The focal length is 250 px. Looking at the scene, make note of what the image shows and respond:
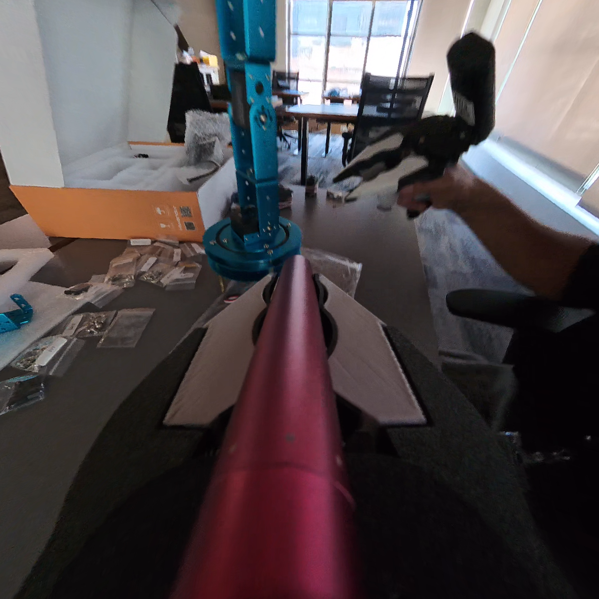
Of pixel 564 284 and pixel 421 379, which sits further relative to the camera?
pixel 564 284

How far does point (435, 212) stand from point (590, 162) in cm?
99.4

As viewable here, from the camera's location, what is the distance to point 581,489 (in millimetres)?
244

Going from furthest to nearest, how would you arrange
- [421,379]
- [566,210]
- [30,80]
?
1. [566,210]
2. [30,80]
3. [421,379]

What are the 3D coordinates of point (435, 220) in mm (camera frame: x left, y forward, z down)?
(-1265, 2334, -737)

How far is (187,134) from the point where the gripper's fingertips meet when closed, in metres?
0.59

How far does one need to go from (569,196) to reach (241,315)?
9.100 feet

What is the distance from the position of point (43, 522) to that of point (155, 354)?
0.14 metres

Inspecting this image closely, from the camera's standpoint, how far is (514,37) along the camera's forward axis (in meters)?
3.05

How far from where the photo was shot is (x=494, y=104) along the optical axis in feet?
0.90

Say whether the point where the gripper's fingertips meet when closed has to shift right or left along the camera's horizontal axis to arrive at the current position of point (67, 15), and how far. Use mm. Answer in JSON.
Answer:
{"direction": "left", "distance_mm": 341}

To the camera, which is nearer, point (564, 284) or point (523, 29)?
point (564, 284)

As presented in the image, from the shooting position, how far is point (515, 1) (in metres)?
3.21

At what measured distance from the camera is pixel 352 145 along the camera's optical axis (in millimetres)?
2028

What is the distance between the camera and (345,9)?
4405 mm

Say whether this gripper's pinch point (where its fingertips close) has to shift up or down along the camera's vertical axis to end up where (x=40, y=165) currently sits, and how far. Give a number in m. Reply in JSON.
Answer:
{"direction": "up", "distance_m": 0.177}

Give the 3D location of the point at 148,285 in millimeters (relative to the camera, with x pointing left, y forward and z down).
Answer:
(211, 351, -20)

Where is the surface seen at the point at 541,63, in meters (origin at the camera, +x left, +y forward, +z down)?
(-2.371, 2.460, -2.310)

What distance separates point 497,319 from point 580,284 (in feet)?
0.42

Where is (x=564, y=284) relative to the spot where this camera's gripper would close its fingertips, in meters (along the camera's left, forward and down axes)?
(-0.358, 0.187, -0.005)

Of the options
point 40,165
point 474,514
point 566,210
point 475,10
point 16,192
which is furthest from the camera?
point 475,10

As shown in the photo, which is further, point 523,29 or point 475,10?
point 475,10

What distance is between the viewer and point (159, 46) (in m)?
0.51

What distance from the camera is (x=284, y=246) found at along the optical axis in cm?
29.6

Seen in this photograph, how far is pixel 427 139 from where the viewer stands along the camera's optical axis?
308mm

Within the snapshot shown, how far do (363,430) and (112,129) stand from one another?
76.6 centimetres

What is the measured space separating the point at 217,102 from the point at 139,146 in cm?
201.5
